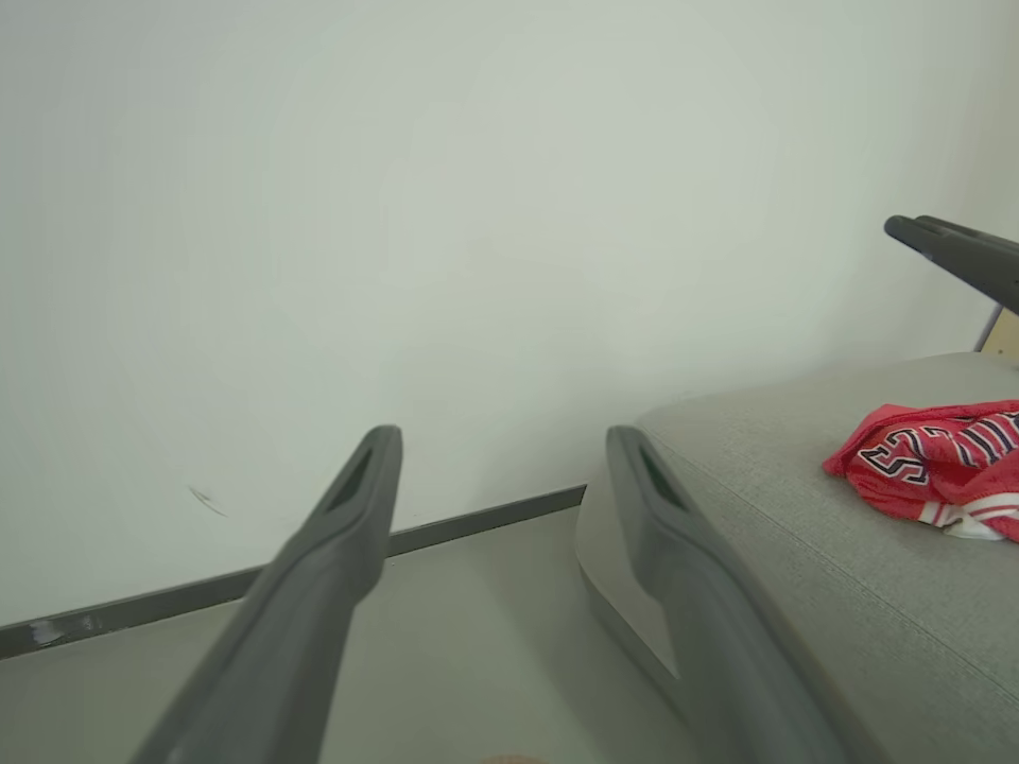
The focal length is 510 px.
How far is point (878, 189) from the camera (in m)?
1.024
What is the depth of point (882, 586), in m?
0.411
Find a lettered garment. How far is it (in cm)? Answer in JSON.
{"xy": [982, 462], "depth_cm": 39.9}
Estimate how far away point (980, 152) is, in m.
1.150
